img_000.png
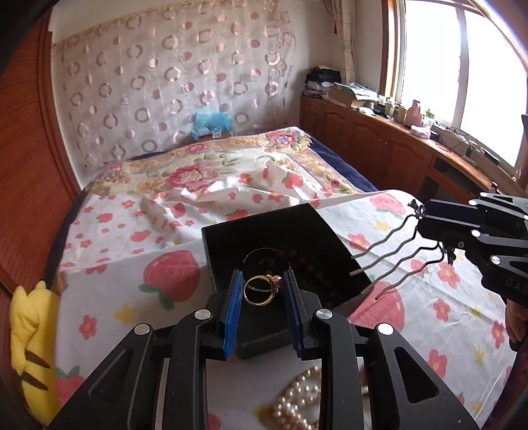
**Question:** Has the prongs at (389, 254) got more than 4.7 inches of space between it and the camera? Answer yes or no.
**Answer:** yes

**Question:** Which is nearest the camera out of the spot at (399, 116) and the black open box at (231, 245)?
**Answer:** black open box at (231, 245)

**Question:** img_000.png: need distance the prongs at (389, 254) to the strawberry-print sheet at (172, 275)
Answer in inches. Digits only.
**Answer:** 11.4

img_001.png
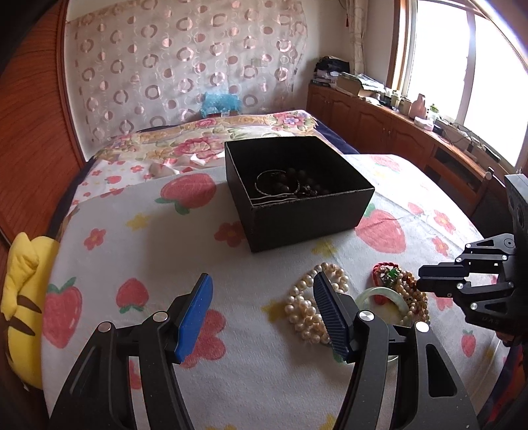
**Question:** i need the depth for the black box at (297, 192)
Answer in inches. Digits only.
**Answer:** 9.3

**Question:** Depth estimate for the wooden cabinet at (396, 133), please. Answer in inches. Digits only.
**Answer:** 43.4

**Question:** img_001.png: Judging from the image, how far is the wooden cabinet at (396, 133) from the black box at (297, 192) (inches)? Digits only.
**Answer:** 54.9

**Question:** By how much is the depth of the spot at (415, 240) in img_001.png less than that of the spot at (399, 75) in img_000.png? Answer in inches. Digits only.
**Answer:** 37.9

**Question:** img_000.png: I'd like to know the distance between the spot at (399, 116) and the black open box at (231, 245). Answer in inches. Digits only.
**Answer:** 68.6

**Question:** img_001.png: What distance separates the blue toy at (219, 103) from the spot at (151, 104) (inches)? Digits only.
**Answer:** 26.0

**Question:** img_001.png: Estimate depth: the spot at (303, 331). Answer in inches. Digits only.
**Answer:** 5.3

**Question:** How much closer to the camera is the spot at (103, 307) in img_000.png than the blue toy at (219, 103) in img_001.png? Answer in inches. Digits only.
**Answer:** 57.7

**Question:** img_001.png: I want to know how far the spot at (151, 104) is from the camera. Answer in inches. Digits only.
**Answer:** 56.1

